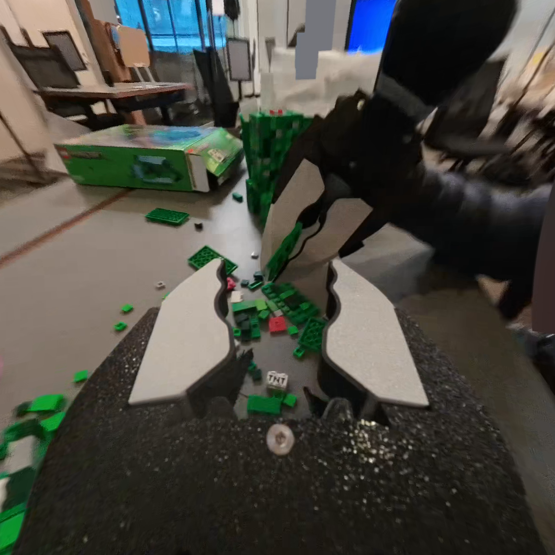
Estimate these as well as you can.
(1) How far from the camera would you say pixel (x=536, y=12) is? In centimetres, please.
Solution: Around 350.5 cm
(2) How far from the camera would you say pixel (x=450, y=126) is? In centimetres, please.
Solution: Around 223.1 cm
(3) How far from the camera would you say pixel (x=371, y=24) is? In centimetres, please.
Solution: Around 380.6 cm
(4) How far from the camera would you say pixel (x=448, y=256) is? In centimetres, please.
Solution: Around 28.1 cm
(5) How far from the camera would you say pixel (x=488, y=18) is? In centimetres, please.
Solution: Around 8.3 cm
